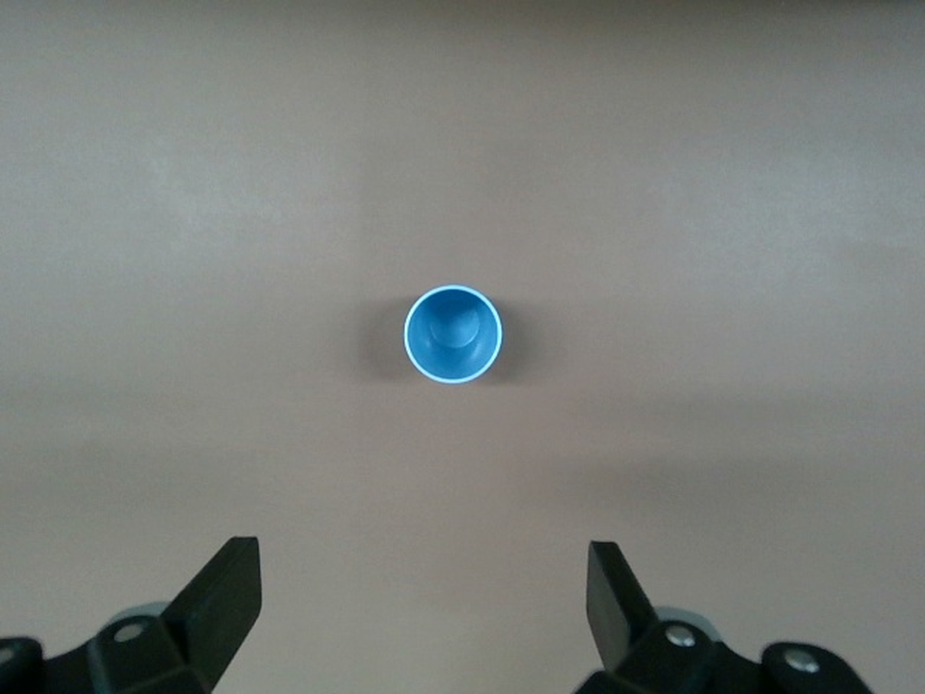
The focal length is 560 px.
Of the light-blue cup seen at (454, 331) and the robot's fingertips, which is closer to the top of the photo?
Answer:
The light-blue cup seen at (454, 331).
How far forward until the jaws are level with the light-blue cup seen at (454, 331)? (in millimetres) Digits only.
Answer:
376
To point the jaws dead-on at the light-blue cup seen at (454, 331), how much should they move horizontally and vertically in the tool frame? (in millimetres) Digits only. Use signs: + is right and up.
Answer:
(3, 33)
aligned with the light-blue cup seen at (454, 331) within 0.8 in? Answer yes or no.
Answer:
No.
